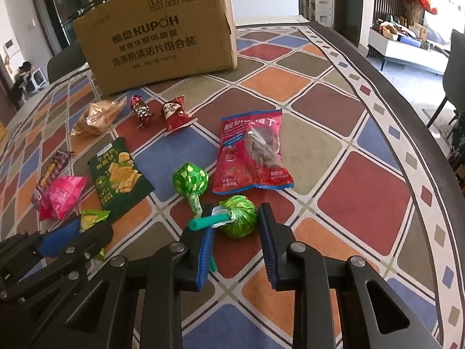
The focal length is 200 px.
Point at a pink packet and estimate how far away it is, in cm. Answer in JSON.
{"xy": [66, 185], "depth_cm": 13.8}
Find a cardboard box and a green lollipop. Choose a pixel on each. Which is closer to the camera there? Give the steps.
Cardboard box: at (171, 27), depth ≈ 20.7 cm
Green lollipop: at (189, 179), depth ≈ 13.0 cm
Comparison: 13.0 < 20.7
Closer to the camera: green lollipop
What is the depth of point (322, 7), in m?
2.401
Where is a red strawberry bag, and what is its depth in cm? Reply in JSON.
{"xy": [249, 158], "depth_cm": 14.3}
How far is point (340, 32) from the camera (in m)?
2.543
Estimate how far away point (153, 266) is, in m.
0.061
